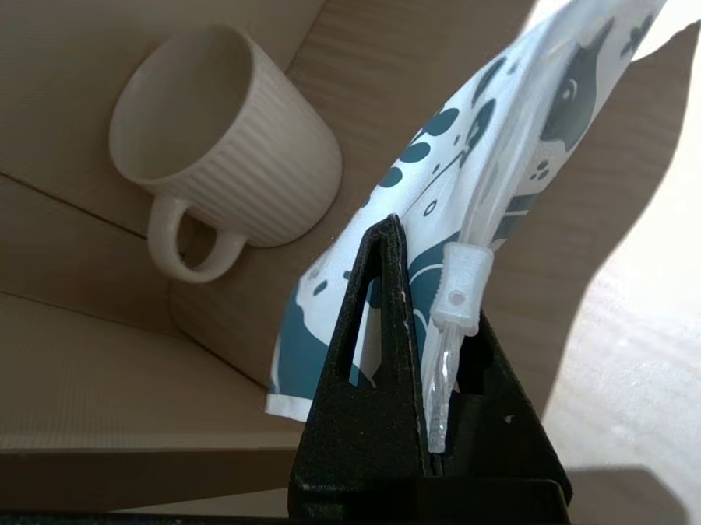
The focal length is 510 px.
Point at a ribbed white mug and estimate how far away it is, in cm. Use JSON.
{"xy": [230, 146], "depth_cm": 22.4}
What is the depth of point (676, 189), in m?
0.226
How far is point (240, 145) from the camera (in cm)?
22.7
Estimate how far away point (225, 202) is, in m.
0.248
